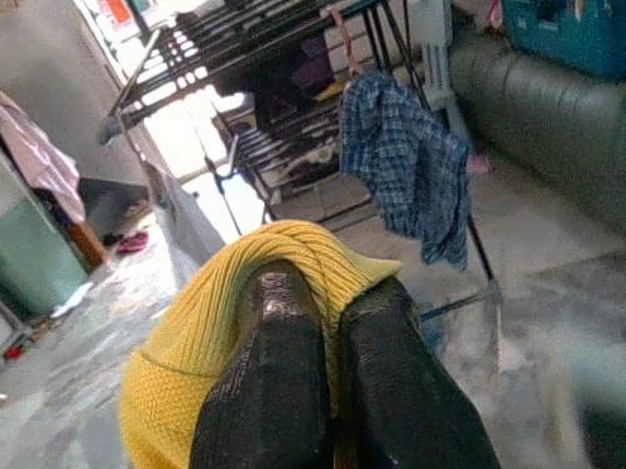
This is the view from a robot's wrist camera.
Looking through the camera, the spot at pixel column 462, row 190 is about 780mm away.
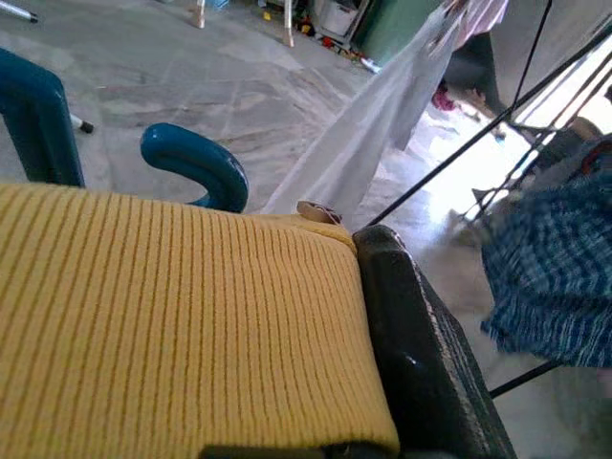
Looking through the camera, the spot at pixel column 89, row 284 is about 62mm away.
